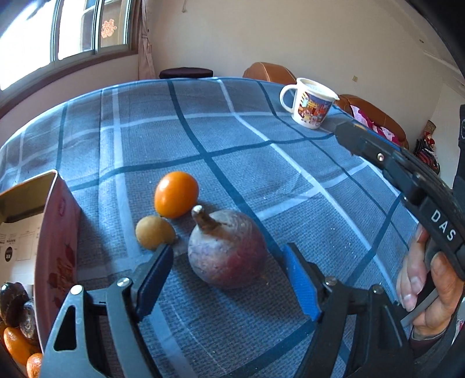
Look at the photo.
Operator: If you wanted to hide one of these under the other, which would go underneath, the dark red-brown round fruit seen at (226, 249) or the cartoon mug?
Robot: the dark red-brown round fruit
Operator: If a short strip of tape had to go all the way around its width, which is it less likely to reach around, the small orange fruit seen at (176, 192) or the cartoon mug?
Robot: the cartoon mug
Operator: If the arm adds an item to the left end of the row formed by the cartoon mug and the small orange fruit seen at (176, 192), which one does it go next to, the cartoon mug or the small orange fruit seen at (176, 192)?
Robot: the small orange fruit
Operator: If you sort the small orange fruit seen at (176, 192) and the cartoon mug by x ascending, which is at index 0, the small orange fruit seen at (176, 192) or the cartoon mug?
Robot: the small orange fruit
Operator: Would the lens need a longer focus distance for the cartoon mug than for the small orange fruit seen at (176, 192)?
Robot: yes
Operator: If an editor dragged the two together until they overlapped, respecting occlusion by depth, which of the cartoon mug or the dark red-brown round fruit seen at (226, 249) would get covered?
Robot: the cartoon mug
